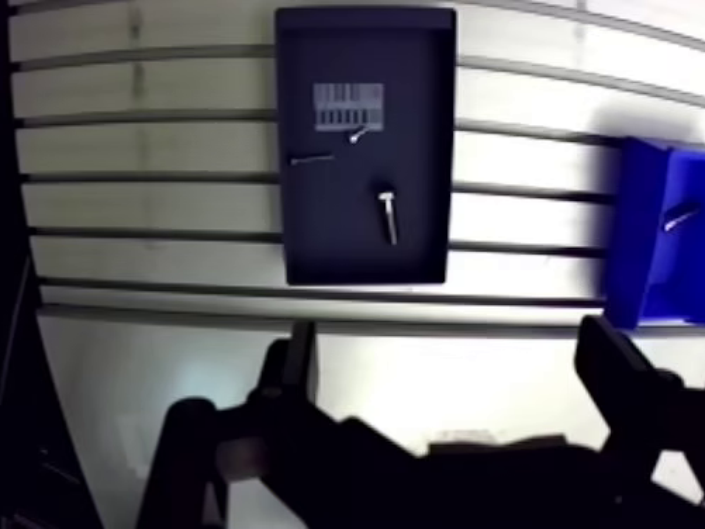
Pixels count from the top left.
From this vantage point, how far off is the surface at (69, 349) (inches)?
18.3
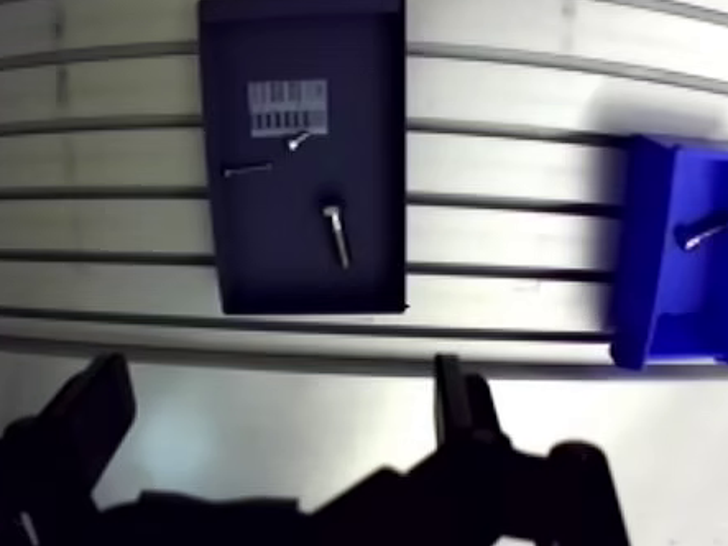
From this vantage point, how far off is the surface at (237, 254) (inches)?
17.0
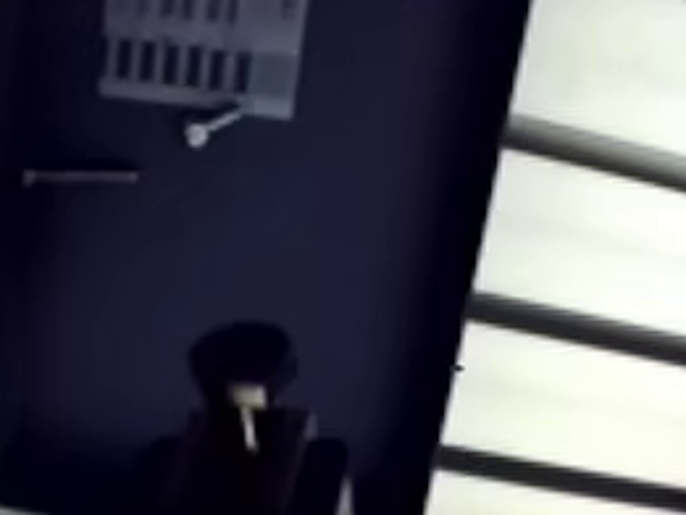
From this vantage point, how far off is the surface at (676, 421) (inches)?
11.1
